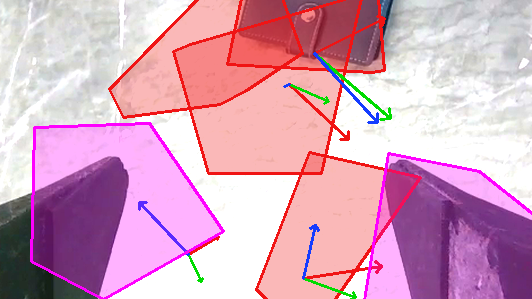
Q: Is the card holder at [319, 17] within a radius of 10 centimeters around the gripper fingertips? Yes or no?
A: No
